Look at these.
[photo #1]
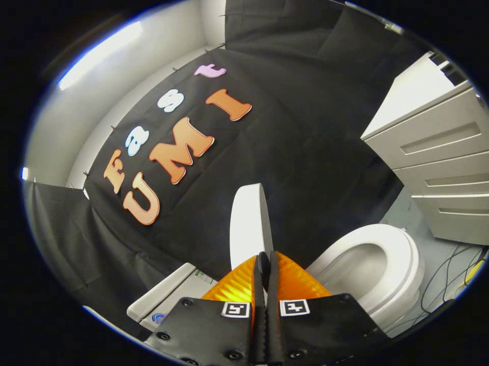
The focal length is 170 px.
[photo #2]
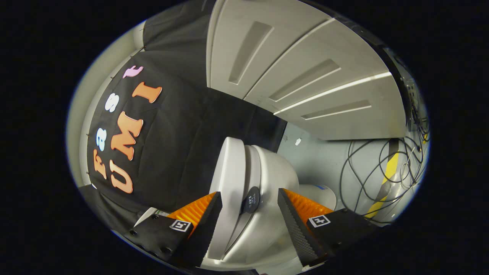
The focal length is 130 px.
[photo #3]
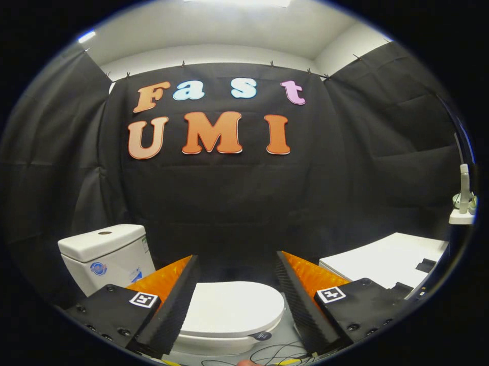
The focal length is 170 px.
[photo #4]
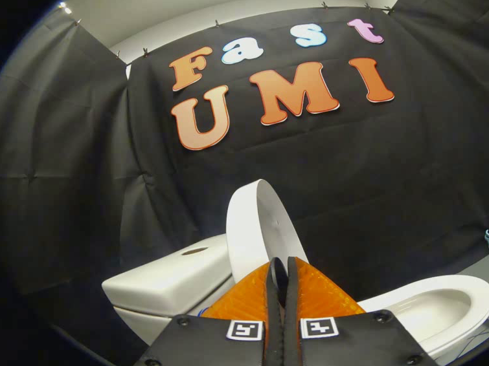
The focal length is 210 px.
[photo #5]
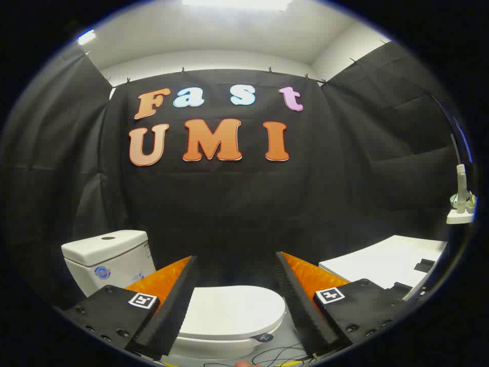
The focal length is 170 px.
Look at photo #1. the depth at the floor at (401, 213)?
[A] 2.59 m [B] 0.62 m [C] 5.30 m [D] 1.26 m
B
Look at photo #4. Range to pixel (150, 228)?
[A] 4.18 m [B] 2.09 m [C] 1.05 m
C
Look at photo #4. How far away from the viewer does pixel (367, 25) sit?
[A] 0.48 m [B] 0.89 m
B
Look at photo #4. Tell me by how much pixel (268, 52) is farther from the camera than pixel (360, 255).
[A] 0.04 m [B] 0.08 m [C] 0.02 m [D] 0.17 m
D
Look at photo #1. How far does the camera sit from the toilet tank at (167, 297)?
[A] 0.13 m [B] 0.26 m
B
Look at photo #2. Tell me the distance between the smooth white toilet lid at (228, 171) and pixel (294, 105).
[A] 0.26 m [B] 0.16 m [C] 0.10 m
A
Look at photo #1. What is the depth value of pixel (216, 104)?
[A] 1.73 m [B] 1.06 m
B
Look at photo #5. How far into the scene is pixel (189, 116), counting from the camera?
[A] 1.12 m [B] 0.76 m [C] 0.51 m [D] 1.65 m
A
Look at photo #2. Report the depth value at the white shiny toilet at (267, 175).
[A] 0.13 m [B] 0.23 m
B
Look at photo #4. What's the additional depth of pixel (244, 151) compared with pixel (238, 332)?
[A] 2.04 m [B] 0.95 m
B
